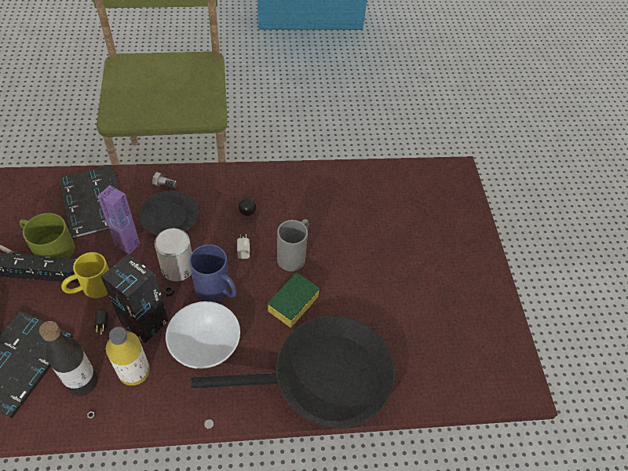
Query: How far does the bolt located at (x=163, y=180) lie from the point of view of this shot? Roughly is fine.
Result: around 1.5m
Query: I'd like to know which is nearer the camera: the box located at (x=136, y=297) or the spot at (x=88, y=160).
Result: the box located at (x=136, y=297)
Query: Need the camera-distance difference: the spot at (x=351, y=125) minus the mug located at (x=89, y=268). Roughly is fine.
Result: around 1.4m
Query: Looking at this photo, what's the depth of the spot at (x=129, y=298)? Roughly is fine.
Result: around 1.1m
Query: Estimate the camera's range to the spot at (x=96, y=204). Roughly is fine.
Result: around 1.5m
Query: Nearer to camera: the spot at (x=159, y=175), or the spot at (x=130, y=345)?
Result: the spot at (x=130, y=345)
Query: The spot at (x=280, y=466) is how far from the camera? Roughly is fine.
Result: around 1.9m
